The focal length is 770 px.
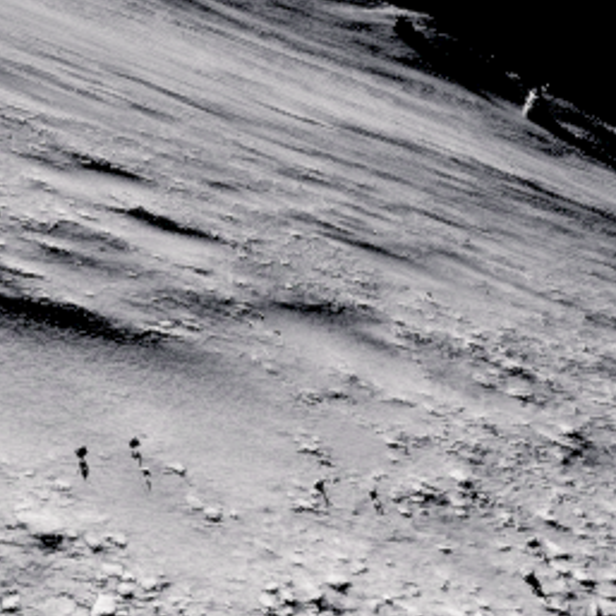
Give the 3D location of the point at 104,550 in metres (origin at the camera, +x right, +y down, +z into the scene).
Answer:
(-0.45, 0.53, 1.80)

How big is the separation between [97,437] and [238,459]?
44cm

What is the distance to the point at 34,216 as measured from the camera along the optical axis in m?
3.84

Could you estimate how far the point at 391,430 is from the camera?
10.2 feet

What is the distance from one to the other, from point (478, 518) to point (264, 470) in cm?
78

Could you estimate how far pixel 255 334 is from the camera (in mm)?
3508

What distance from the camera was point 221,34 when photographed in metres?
31.3

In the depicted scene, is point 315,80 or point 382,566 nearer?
point 382,566

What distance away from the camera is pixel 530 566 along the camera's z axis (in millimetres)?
2485

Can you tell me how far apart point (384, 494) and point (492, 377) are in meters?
1.98

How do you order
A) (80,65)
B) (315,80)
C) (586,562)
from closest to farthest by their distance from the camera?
(586,562) < (80,65) < (315,80)

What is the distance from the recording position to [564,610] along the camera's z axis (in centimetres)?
231

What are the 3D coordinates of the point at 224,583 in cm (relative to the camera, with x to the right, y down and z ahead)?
(-19, 62, 185)

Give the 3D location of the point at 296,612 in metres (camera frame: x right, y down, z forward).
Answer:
(-0.02, 0.69, 1.85)

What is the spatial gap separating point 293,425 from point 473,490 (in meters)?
0.71

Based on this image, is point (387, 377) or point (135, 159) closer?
point (387, 377)

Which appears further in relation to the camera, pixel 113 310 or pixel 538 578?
pixel 113 310

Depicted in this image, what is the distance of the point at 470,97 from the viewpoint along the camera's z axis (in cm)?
7213

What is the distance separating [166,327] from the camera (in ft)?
10.4

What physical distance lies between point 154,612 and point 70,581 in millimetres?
184

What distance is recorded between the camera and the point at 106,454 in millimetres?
2166

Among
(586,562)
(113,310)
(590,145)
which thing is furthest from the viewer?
(590,145)

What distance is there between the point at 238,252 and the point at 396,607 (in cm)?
301
